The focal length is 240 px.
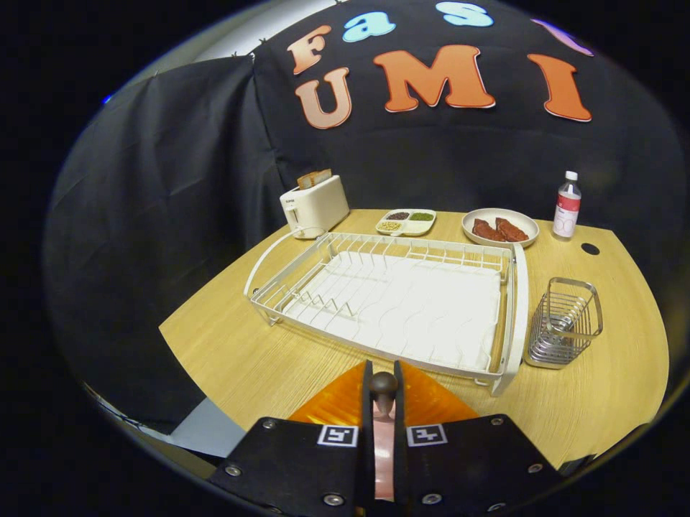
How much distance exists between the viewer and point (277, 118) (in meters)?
0.87

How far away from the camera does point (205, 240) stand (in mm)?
900

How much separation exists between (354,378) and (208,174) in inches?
41.29

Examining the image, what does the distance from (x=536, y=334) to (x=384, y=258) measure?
34.2cm

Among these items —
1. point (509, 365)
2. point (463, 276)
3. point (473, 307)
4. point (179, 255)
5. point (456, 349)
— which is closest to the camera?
point (509, 365)

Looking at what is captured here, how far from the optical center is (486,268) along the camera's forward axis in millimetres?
372

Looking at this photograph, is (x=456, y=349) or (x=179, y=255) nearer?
(x=456, y=349)

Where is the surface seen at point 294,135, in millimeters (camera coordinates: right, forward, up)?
(-245, 889, 617)

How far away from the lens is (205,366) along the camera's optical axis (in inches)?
13.21

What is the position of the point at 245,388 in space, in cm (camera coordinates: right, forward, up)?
(-16.2, 28.2, -22.0)

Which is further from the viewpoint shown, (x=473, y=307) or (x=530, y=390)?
(x=473, y=307)

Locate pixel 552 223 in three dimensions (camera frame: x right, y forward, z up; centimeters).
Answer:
(55.2, 44.8, 12.0)

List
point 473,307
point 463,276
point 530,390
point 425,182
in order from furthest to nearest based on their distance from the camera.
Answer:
point 425,182
point 463,276
point 473,307
point 530,390

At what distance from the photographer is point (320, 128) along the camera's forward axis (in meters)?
0.80

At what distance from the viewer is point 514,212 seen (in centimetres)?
49.3

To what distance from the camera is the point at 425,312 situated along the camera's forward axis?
0.34m

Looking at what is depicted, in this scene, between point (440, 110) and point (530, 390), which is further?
point (440, 110)

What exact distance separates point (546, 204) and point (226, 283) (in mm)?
955

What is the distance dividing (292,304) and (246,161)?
0.86 metres

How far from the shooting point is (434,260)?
1.479 ft

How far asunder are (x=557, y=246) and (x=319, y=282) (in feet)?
1.77

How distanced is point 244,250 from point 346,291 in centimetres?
79.4

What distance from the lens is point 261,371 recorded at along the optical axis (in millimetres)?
308
